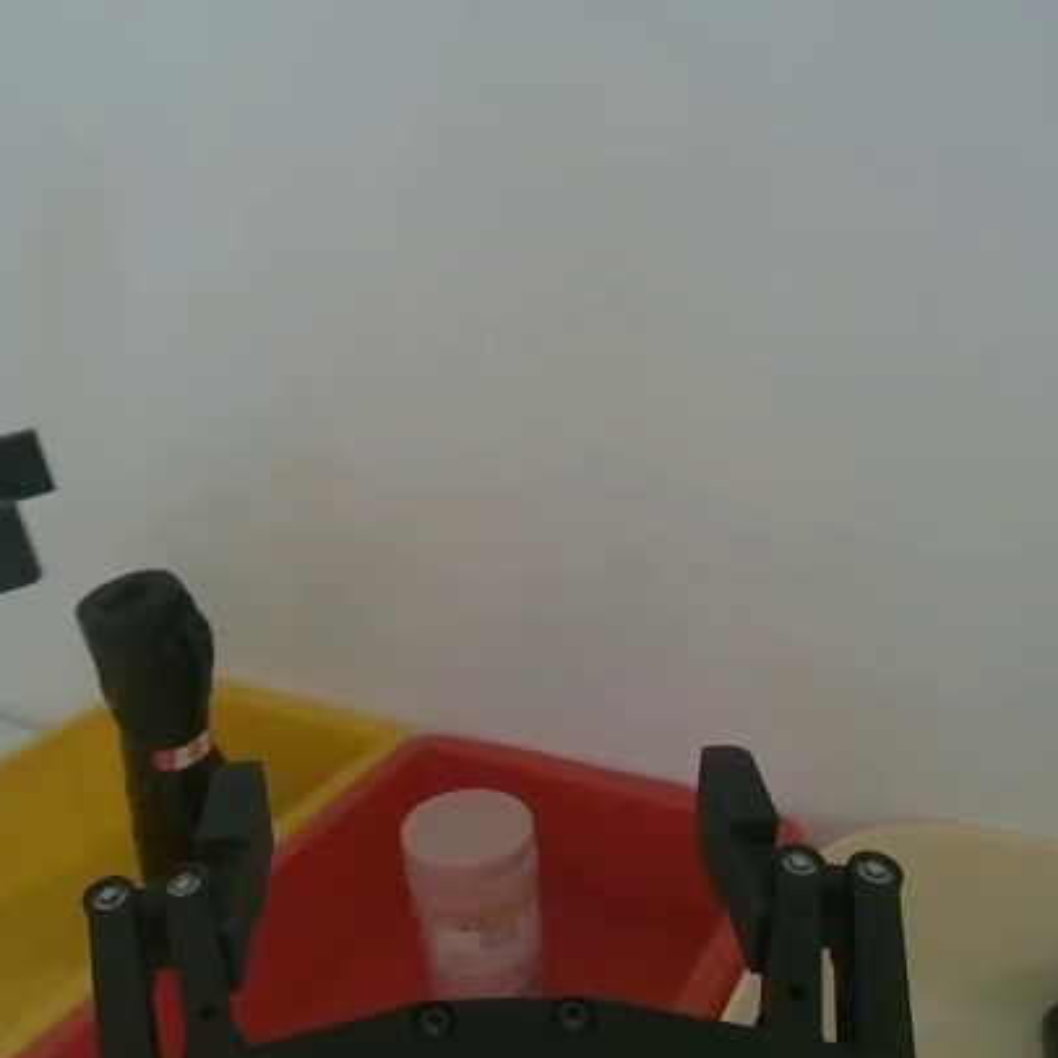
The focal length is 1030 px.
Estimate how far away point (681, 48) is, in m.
0.319
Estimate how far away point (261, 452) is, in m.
0.499
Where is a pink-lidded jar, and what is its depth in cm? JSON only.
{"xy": [470, 837], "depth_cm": 37.9}
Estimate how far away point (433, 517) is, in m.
0.453
